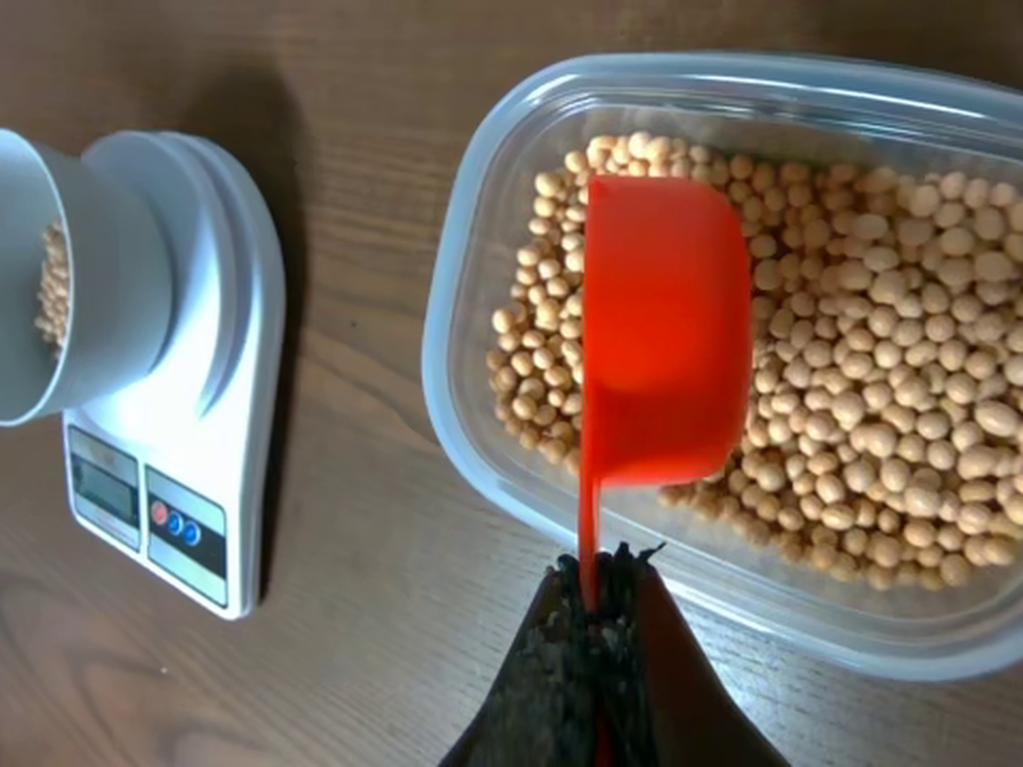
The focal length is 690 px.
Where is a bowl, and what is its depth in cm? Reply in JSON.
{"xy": [18, 188], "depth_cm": 30.5}
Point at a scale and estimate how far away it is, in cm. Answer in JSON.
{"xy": [165, 439], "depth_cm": 33.0}
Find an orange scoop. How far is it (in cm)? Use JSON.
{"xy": [666, 263], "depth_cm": 11.3}
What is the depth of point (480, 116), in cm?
26.4
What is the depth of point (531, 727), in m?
0.061
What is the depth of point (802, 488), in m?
0.165
